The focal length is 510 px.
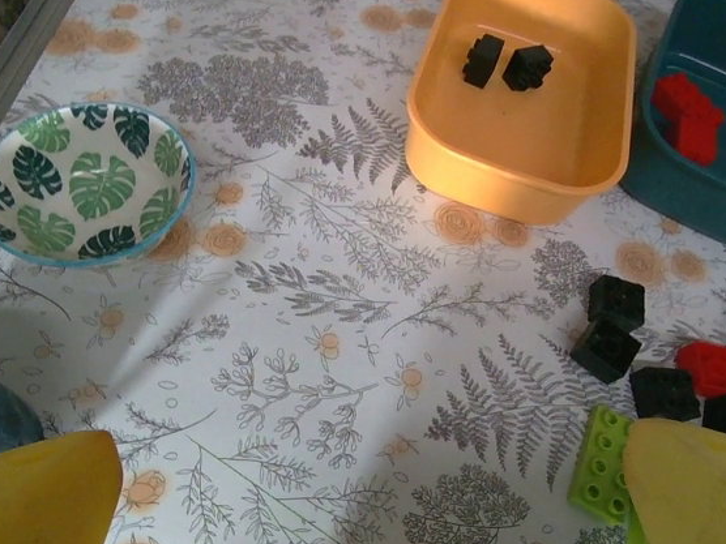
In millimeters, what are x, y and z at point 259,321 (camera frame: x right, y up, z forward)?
(-68, -32, 333)

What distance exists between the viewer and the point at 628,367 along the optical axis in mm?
354

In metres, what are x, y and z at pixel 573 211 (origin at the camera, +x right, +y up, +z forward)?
(0.172, 0.049, 0.413)

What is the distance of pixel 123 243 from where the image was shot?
33.5 cm

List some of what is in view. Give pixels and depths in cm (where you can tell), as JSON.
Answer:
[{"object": "green lego", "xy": [602, 462], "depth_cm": 30.7}, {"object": "leaf-patterned glass bowl", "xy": [84, 183]}]

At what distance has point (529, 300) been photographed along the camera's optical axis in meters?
0.368

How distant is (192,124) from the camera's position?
400 mm

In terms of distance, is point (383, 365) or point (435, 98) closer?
point (383, 365)

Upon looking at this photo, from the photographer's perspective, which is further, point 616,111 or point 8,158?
point 616,111

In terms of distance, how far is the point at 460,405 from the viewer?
1.070 feet

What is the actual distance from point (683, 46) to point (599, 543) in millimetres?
479

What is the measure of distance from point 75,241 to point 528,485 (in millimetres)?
325

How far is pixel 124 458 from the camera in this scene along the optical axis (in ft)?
0.936

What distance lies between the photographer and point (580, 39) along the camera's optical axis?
0.474 metres

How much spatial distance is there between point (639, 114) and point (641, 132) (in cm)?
1.7

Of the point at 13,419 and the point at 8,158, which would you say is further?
the point at 8,158

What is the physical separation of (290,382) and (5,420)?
147 millimetres

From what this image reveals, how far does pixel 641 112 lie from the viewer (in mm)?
382
